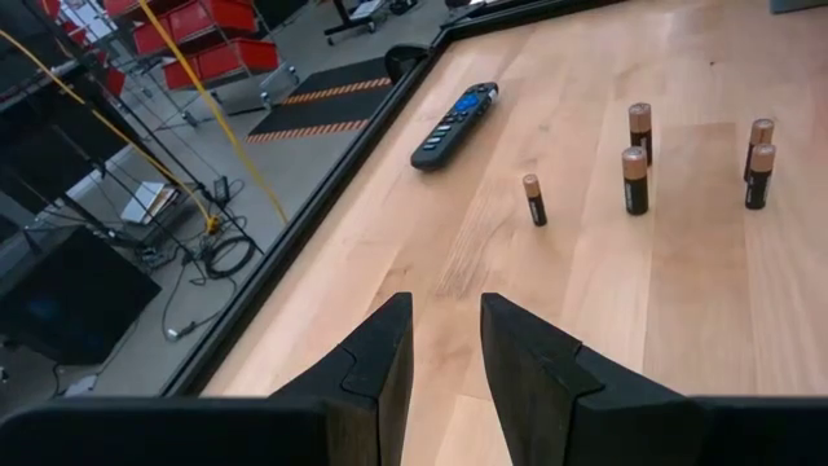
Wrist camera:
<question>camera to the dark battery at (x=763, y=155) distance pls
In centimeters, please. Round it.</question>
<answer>23</answer>
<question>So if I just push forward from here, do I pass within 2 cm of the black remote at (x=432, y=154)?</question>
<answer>Yes</answer>
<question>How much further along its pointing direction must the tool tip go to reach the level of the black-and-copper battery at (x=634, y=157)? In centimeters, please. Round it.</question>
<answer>16</answer>
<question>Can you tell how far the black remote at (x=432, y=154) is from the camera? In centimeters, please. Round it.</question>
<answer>40</answer>
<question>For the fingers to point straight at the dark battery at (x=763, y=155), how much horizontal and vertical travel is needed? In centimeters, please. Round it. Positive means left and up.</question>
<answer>(-18, 2)</answer>
